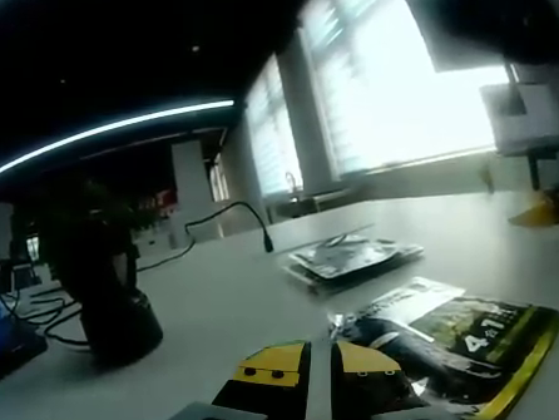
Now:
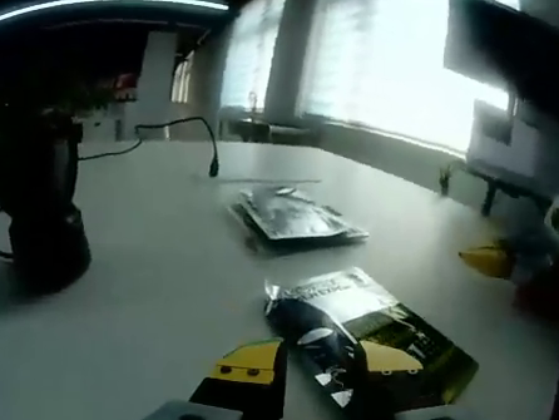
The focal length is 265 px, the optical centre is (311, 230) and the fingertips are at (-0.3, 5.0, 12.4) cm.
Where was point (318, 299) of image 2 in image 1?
[382, 312]
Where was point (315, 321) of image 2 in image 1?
[380, 330]
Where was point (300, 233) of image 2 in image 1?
[355, 267]
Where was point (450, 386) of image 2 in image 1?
[538, 343]
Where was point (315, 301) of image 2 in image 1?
[379, 314]
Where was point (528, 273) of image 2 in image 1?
out of view
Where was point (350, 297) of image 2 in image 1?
[414, 302]
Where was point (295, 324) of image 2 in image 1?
[360, 337]
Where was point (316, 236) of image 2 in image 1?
[371, 264]
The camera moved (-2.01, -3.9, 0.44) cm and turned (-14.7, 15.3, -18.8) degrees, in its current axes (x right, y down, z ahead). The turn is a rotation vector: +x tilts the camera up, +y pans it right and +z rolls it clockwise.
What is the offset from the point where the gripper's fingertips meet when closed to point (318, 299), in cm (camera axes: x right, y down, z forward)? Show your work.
Same point in image 1: (382, 312)
Lens distortion: too large to triangulate
Depth by eye: about 21.5 cm
Right of the camera = (x - centre x) * depth / focal length = (318 - 311) * 21.5 / 265 = 0.6 cm
Down from the camera = (y - centre y) * depth / focal length = (299 - 230) * 21.5 / 265 = 5.6 cm
Offset = (right, down, depth) - fingertips = (0.6, 5.6, 21.5) - (-0.3, 5.0, 12.4) = (0.9, 0.6, 9.1) cm
Would the fingertips close on that exact spot? no
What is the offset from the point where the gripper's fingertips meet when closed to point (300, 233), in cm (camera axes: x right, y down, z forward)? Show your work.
Same point in image 1: (355, 267)
Lens distortion: small
With the camera's turn undone = (355, 267) rotated by (14.7, -15.3, 18.8) degrees = (282, 200)
Parallax in y = 200 - 233 = -33 px
Pixels from centre = 200 - 230 = -30 px
Depth = (focal length * move down - pixels from centre * move ahead) / parallax = (265 * (-3.9) - (-30) * 0.44) / (-33) = (-1033.5 - (-13.2)) / (-33) = -1020.3 / (-33) = 30.9 cm
Right of the camera = (x - centre x) * depth / focal length = (300 - 311) * 30.9 / 265 = -1.3 cm
Down from the camera = (y - centre y) * depth / focal length = (233 - 230) * 30.9 / 265 = 0.3 cm
Offset = (right, down, depth) - fingertips = (-1.3, 0.3, 30.9) - (-0.3, 5.0, 12.4) = (-1.0, -4.7, 18.5) cm
Would the fingertips close on that exact spot? no
